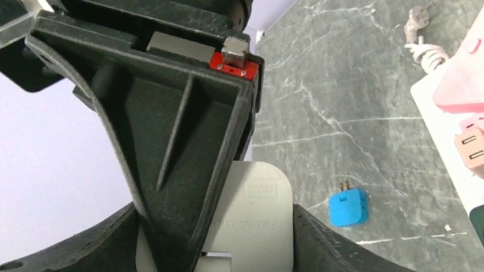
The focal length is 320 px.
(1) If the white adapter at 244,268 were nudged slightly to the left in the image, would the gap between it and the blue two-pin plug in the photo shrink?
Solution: no
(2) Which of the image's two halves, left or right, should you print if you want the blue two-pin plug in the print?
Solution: right
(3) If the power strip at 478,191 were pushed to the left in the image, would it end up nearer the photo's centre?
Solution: yes
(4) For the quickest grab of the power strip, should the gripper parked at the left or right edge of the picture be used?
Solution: right
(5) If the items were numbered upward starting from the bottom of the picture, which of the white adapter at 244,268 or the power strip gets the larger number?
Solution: the power strip
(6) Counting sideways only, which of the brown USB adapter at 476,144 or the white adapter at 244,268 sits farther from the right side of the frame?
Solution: the white adapter
